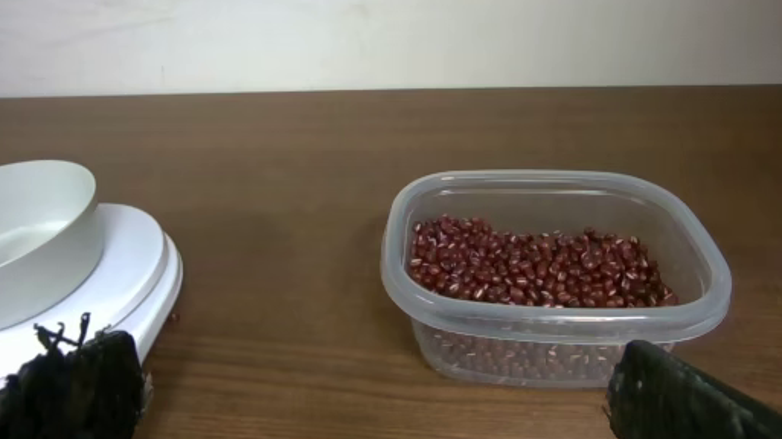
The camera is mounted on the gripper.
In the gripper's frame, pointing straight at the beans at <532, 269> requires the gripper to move down.
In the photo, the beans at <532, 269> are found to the right of the gripper.
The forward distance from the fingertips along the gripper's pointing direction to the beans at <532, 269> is 0.155 m.
